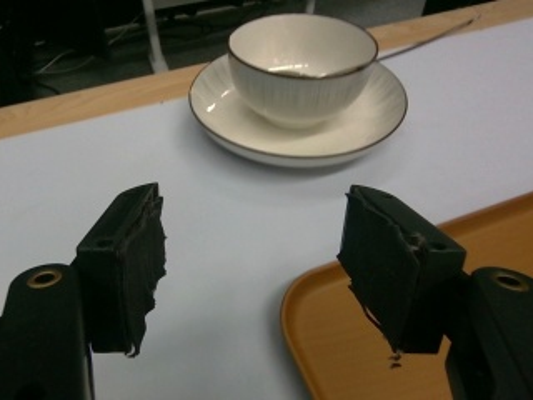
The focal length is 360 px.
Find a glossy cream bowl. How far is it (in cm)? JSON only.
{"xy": [302, 54], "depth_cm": 32.5}
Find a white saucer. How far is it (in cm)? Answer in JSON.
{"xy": [333, 142], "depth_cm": 29.6}
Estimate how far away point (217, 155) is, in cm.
30.7
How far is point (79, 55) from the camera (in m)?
1.812
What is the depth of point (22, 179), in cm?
30.0
